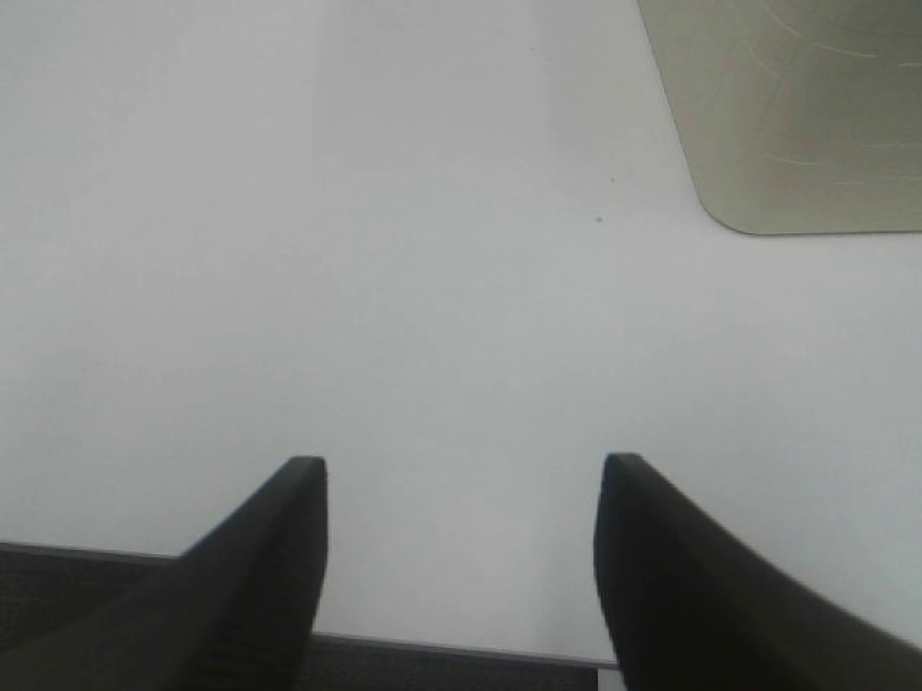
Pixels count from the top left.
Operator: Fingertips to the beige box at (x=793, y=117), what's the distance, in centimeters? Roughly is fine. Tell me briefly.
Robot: 30 centimeters.
